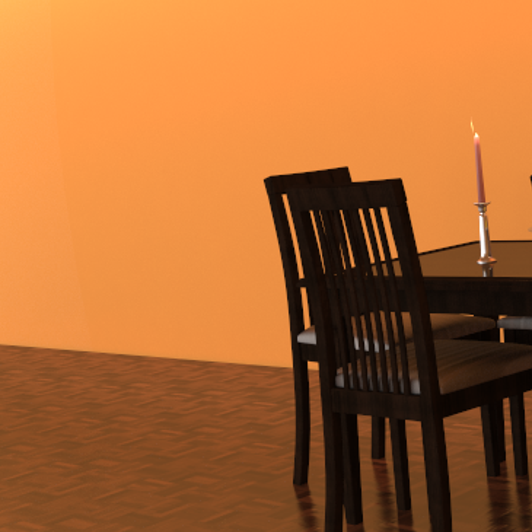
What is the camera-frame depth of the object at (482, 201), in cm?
288.3
